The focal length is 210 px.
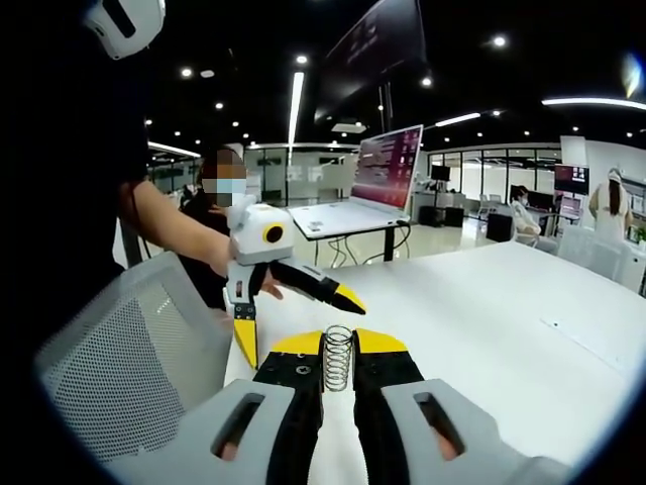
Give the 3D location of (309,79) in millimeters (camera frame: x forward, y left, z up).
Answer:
(2732, 359, 2531)

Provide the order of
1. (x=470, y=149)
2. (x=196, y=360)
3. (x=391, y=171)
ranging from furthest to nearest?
1. (x=470, y=149)
2. (x=391, y=171)
3. (x=196, y=360)

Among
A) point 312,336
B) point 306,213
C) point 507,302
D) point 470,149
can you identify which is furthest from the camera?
point 470,149

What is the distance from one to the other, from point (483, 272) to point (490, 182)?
5745 mm

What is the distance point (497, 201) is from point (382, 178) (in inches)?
212.44

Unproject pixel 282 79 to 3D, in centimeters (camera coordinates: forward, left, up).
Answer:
(272.6, 81.0, 258.1)

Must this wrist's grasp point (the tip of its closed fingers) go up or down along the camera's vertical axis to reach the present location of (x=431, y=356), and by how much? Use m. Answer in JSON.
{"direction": "down", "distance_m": 0.114}

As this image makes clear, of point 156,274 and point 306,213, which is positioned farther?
point 306,213

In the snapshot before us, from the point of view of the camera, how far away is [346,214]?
22.94 inches

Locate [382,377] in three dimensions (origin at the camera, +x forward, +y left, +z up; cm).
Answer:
(6.5, -1.8, -5.1)

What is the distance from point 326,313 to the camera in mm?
391

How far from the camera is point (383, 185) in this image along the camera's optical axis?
0.59 metres

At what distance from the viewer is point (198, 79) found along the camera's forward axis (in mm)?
2156

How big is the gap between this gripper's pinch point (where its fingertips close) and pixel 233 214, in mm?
183

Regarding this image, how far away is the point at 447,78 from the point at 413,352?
387.2 cm

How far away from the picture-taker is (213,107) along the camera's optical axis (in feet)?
10.77

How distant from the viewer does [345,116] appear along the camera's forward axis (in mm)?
4512

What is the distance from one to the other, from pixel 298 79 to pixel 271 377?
3.51m

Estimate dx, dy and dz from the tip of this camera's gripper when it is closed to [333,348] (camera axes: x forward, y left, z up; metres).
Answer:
(-0.016, 0.003, 0.000)

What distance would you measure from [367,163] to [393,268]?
0.36 m

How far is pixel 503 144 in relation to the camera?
3975 millimetres

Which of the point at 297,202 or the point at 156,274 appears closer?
the point at 156,274

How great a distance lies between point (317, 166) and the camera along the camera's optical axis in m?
5.20

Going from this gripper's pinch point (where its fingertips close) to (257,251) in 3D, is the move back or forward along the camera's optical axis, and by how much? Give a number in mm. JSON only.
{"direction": "forward", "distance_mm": 115}

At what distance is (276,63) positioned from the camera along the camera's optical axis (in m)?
2.23

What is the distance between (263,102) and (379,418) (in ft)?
15.19

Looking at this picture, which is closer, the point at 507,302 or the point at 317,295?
the point at 317,295
